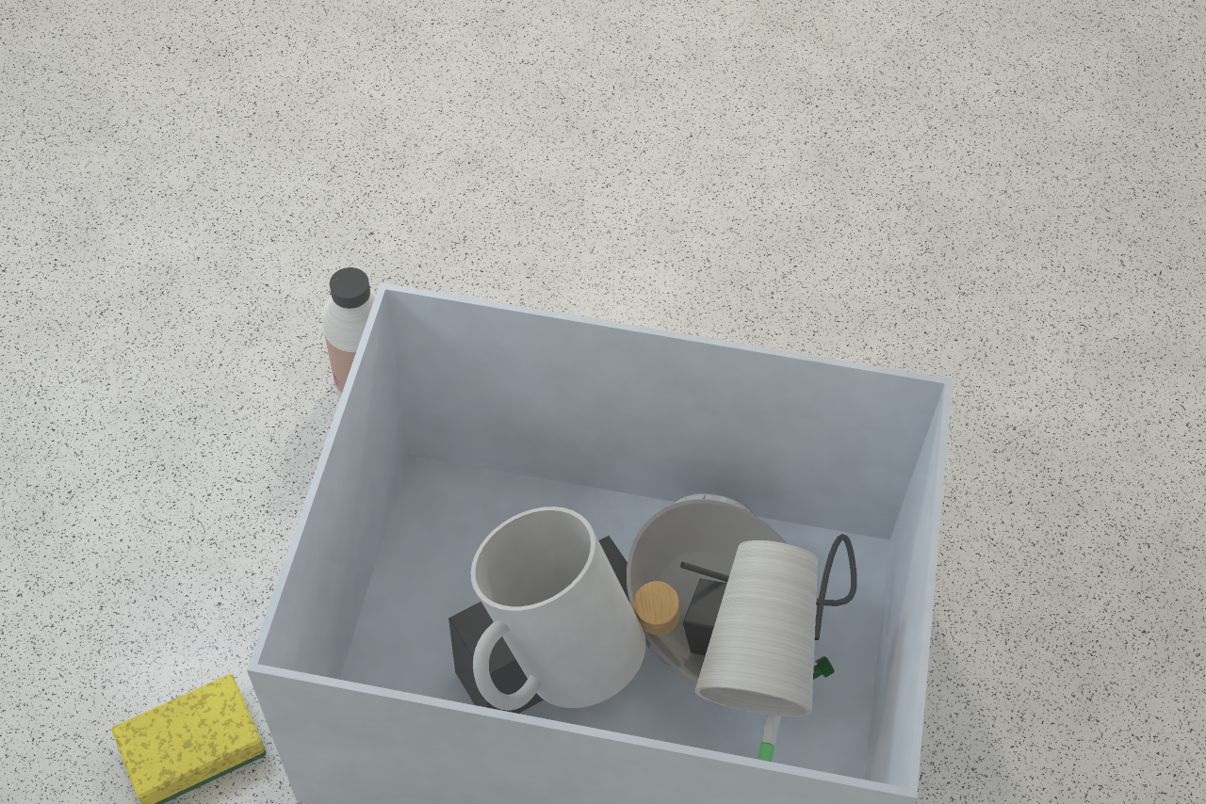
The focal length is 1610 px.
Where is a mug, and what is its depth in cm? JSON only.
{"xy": [560, 631], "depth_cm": 100.6}
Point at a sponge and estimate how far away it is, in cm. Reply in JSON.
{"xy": [188, 741], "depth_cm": 113.5}
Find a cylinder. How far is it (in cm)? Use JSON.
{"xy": [657, 607], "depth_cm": 107.2}
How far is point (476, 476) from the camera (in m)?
1.292
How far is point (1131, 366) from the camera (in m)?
1.372
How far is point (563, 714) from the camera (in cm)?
118.0
